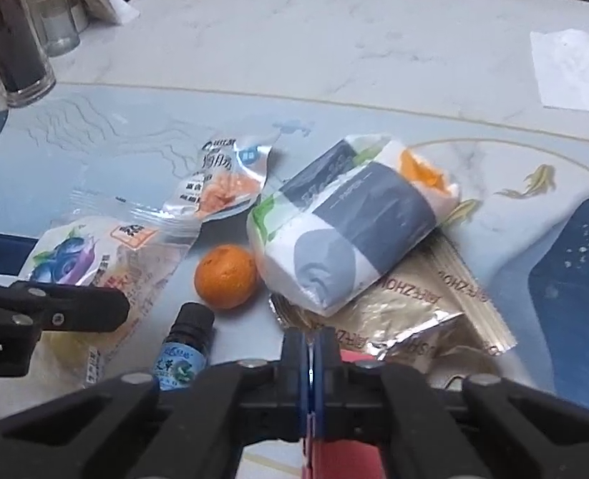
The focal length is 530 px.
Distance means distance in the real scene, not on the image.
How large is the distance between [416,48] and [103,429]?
1.567 feet

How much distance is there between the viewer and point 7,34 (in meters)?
0.460

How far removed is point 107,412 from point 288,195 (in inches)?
8.15

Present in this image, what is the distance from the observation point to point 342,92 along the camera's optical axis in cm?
43.8

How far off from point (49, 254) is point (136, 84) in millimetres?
332

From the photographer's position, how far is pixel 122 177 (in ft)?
1.308

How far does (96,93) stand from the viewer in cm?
50.0

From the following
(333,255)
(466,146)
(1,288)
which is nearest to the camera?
(1,288)

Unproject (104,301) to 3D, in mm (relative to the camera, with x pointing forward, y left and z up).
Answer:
(197, 73, -24)

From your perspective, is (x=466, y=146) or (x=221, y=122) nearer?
(x=466, y=146)

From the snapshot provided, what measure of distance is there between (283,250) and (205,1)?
0.491 meters

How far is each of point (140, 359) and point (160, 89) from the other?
0.293 meters

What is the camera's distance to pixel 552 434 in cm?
7.4

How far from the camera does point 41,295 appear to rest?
0.555ft

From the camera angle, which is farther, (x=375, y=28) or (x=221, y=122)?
(x=375, y=28)

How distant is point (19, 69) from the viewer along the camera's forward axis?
491mm

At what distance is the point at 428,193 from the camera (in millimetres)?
265

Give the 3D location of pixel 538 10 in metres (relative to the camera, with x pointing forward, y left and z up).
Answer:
(0.513, -0.273, 0.254)

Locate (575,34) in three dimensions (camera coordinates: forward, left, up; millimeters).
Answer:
(459, -285, 206)

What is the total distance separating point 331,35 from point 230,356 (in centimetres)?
36.2

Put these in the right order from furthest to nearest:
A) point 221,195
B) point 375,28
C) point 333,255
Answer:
point 375,28
point 221,195
point 333,255

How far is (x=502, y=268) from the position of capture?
0.967ft

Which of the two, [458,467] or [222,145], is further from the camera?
[222,145]
